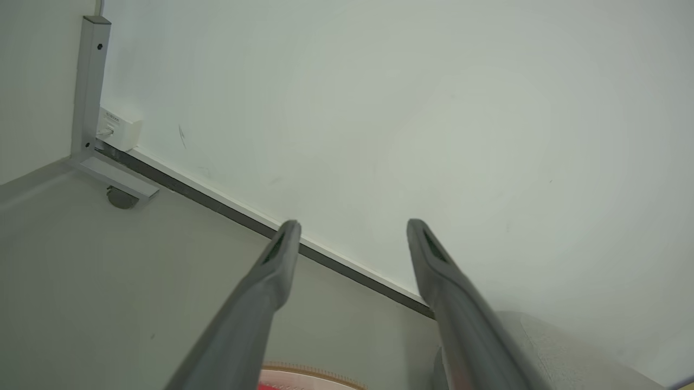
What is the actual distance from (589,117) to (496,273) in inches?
19.76

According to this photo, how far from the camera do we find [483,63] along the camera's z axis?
558mm

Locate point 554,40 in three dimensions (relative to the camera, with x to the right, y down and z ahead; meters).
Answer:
(0.430, -0.350, 0.525)

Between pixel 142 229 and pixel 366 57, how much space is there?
0.66m

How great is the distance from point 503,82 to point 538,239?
1.568ft

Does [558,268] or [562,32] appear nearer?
[562,32]

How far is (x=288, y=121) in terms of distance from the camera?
643mm

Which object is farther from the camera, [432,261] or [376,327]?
[376,327]

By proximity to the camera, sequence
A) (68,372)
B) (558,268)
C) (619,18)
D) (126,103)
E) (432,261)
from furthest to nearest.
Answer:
(558,268) > (126,103) > (619,18) > (68,372) > (432,261)

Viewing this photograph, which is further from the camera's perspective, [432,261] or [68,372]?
[68,372]

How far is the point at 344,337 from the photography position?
2.319ft

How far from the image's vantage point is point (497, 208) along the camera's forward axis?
728 millimetres

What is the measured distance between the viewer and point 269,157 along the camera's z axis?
69.2cm

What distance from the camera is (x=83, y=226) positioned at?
0.54m

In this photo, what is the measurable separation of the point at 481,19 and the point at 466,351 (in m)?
0.66

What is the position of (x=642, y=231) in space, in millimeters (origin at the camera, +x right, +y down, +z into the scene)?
(862, 69, 727)

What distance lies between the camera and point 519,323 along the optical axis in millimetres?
596

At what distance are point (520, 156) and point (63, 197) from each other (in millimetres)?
1083

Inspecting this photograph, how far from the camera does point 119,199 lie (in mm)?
606

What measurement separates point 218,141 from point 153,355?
48.9 cm

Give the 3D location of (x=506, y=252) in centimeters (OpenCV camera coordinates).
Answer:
(48.6, 13.9, 80.1)

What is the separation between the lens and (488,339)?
2.34 inches

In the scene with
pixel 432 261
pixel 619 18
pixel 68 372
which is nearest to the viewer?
pixel 432 261
